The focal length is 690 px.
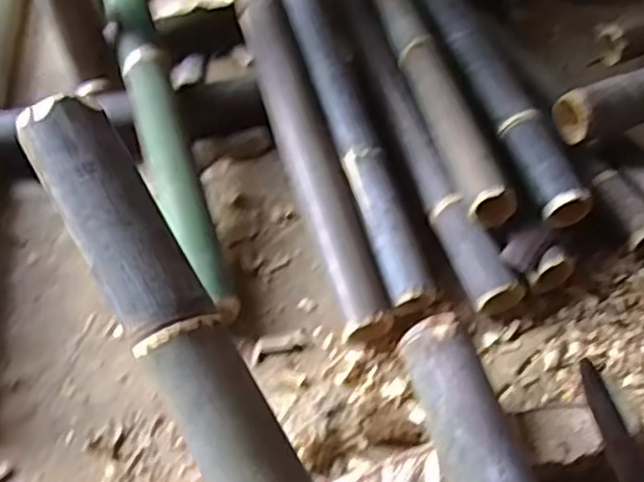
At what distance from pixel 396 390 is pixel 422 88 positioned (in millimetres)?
415

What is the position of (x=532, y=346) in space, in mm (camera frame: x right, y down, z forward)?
(247, 125, 784)

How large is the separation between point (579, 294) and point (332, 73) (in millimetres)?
438

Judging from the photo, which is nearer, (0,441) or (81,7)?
(0,441)

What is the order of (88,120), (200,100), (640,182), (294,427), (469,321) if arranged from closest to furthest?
1. (88,120)
2. (294,427)
3. (469,321)
4. (640,182)
5. (200,100)

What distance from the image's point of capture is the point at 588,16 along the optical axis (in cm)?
123.1

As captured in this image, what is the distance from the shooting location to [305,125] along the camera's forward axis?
0.911m

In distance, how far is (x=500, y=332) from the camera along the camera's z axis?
2.626 ft

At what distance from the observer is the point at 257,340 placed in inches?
32.02

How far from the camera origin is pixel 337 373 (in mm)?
782

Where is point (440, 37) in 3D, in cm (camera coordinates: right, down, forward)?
(17.3, -29.1, 101.3)

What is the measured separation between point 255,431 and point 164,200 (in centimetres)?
45.7

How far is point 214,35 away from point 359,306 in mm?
627

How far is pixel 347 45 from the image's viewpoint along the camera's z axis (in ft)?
3.498

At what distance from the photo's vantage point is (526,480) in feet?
1.871

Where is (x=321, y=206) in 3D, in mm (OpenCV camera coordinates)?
(1, -41, 852)

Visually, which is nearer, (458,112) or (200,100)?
(458,112)

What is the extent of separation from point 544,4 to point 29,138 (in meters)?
1.018

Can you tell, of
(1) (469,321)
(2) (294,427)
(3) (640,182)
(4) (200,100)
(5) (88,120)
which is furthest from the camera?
(4) (200,100)

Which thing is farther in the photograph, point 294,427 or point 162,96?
point 162,96

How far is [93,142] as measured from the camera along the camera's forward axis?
1.632 feet

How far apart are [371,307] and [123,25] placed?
1.770 feet

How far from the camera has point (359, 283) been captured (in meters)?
0.792
